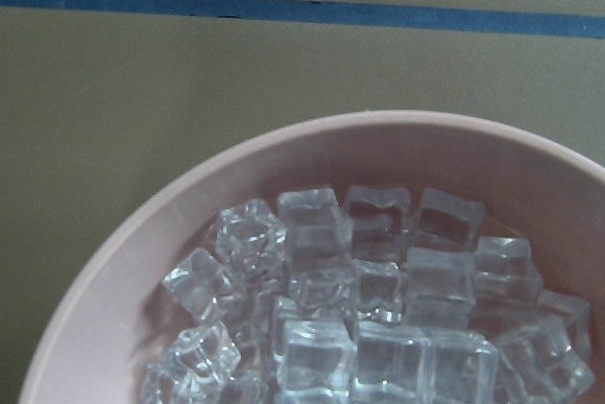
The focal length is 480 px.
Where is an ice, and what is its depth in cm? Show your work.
Pixel: (449, 220)
Edge pixels: (415, 214), (478, 233)
Size in the image = sqrt((478 - 415)^2 + (233 - 214)^2) = 66 px
Actual size ≈ 2.3 cm
Depth = focal length * actual size / size in the image = 480 * 2.3 / 66 = 16.7 cm
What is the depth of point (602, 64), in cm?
22.2
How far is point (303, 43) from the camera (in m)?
0.222
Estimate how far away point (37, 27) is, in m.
0.222
